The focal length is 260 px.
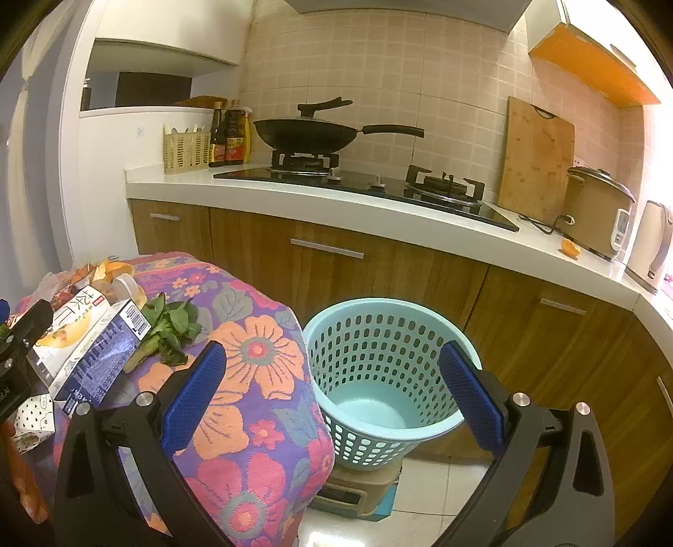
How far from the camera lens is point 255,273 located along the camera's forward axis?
1.864ft

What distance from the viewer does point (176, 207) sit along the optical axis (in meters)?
0.56

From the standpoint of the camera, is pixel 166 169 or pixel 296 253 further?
pixel 166 169

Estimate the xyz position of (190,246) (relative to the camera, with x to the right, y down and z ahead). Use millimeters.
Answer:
(-382, -72, 602)

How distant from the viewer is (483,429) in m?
0.06

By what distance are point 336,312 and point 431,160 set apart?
73.3 cm

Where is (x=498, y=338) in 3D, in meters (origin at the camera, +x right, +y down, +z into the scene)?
(0.334, 0.132, 0.446)

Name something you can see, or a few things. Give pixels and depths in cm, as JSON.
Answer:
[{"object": "basket", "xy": [379, 379], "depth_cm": 51.8}]

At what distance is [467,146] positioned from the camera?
776 mm

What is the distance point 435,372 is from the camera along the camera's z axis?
1.375 ft

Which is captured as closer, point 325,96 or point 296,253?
point 296,253

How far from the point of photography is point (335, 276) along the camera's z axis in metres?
0.51

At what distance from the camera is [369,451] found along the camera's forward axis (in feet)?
0.99

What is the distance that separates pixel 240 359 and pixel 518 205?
37.66 inches

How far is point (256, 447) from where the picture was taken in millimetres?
158

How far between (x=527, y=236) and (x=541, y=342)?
9.07 inches

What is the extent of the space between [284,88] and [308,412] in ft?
3.73

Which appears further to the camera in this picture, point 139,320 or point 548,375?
point 548,375
